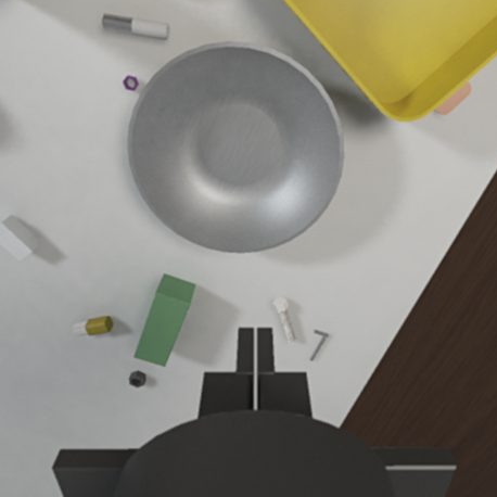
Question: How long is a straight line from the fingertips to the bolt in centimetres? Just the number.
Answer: 23.9

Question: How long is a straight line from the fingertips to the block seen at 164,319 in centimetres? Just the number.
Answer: 24.0

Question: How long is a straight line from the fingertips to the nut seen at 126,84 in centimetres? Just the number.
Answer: 24.0

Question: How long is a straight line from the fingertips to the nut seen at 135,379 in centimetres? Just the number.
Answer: 35.1

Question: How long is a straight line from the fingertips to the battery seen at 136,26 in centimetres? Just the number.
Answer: 24.1

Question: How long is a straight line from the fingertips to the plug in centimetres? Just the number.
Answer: 30.2

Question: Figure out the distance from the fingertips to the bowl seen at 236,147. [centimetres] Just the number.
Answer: 20.7

